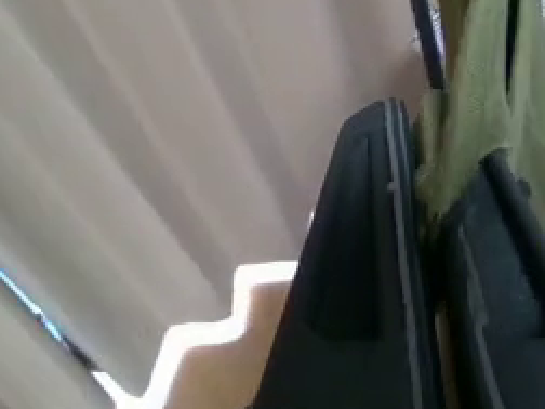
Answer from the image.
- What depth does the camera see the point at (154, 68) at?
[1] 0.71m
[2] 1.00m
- [2]
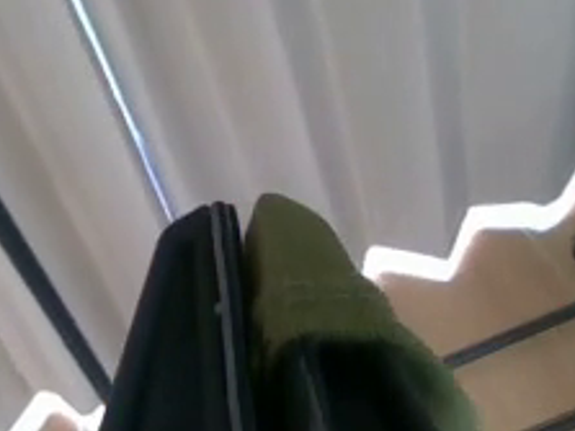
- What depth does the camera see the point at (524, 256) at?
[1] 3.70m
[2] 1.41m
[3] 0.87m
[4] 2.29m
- [2]
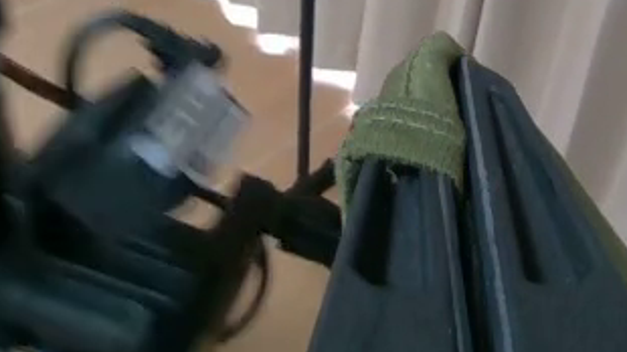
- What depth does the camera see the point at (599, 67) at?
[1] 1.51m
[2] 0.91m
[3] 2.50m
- [2]
